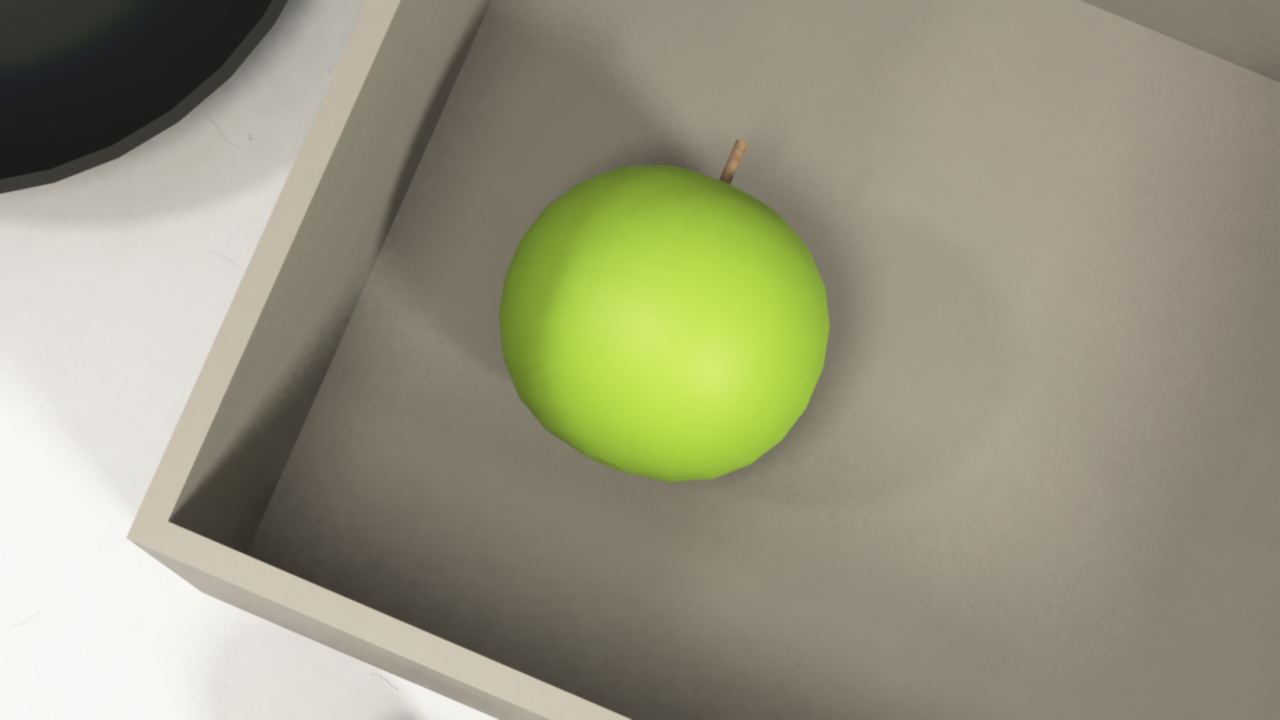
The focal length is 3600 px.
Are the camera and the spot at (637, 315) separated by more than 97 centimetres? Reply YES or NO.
NO

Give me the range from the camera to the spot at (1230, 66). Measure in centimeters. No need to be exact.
79 centimetres

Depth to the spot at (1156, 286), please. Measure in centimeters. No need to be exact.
78 centimetres

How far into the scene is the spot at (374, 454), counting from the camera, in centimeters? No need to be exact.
78 centimetres

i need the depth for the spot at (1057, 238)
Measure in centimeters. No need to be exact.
78 centimetres

